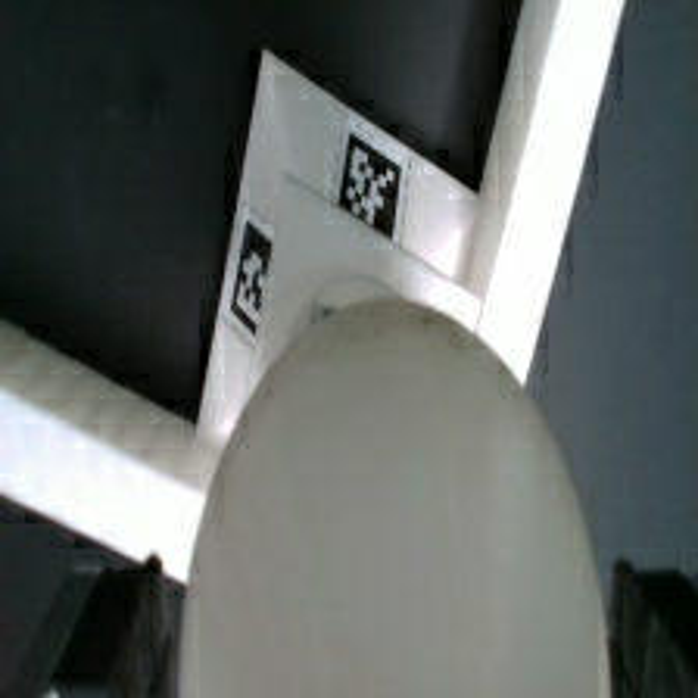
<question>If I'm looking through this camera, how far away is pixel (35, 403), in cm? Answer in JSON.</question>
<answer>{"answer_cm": 16.9}</answer>
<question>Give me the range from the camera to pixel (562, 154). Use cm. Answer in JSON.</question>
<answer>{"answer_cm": 17.2}</answer>
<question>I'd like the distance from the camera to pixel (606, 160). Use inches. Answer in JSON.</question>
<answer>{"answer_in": 8.1}</answer>
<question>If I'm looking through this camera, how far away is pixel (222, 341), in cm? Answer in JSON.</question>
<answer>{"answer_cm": 19.8}</answer>
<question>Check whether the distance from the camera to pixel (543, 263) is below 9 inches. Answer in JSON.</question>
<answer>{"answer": true}</answer>
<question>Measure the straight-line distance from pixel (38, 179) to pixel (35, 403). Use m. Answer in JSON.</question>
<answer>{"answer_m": 0.049}</answer>
